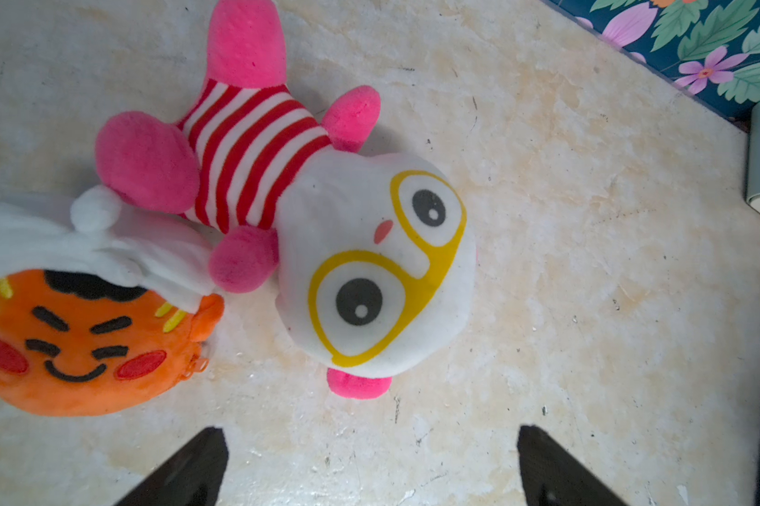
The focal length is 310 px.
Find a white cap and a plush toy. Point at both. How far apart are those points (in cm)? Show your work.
White cap: at (117, 241), depth ≈ 12.6 cm
Plush toy: at (362, 226), depth ≈ 14.0 cm
Difference across the image ≈ 10.0 cm
Depth difference = 14.0 - 12.6 = 1.4 cm
Distance = √(difference across the image² + depth difference²) = √(10.0² + 1.4²) = 10.1 cm
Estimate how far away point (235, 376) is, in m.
0.19
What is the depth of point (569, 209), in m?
0.29
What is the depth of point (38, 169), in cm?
17.4
